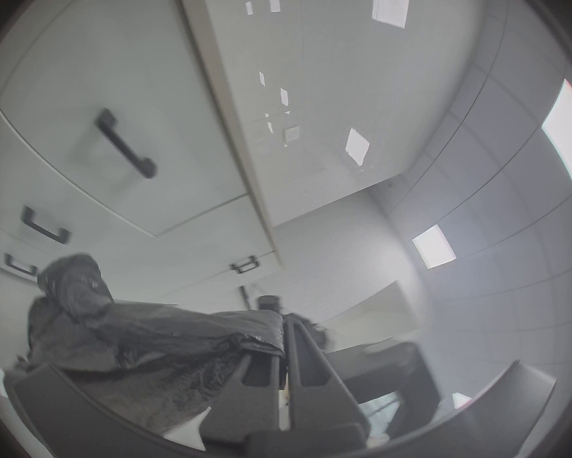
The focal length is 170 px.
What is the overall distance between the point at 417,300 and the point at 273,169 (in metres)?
2.903

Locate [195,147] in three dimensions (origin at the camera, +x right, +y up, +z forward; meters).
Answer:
(-0.120, 0.109, 0.197)

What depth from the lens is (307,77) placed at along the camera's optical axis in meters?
0.640

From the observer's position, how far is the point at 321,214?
283.4cm

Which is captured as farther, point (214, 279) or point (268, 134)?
point (268, 134)

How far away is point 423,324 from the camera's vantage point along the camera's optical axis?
202.9 centimetres

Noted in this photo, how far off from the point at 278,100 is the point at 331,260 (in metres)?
2.263

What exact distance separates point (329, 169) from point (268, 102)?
0.802 m

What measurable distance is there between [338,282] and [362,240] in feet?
2.629

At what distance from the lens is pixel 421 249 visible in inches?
86.89

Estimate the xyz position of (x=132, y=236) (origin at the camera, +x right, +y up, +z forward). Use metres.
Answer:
(-0.307, -0.013, 0.267)

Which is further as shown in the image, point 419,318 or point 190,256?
point 419,318

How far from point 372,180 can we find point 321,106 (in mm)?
1322

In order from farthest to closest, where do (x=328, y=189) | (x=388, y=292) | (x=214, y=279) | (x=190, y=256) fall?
(x=388, y=292) → (x=328, y=189) → (x=214, y=279) → (x=190, y=256)

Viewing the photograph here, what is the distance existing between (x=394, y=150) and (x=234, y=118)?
1838 mm

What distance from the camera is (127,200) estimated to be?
0.202 metres

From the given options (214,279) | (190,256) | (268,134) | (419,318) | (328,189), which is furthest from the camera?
(419,318)

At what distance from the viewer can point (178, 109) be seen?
0.479 feet

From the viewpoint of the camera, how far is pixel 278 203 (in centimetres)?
149.4

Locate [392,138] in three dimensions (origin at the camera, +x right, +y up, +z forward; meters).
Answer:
(0.961, 0.816, 1.274)

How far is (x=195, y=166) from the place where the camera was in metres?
0.222

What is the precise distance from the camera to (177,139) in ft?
0.573

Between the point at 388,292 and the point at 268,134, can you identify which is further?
the point at 388,292
